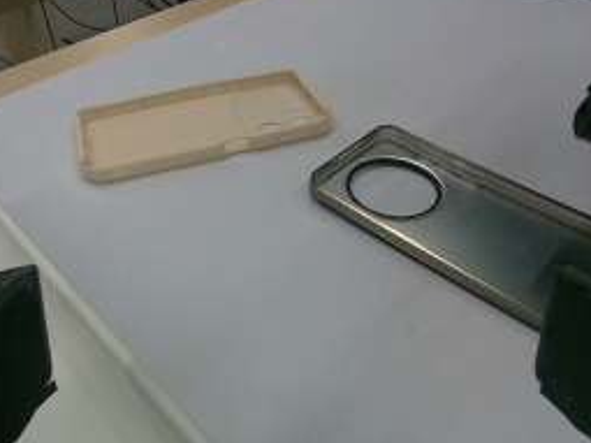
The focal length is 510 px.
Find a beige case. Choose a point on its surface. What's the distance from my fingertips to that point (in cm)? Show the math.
Where the fingertips would meet: at (294, 279), depth: about 11.4 cm
Beige case: at (193, 124), depth: about 35.4 cm
Forward = object depth - fingertip depth = 35.4 - 11.4 = 24.0 cm
Right of the fingertips: about -5.1 cm
Down from the fingertips: about -9.3 cm
Total distance = sqrt(forward^2 + right^2 + down^2) = sqrt(24.0^2 + (-5.1)^2 + (-9.3)^2) = 26.2 cm
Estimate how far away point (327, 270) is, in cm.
25.1
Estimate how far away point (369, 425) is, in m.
0.193
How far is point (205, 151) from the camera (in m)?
0.318
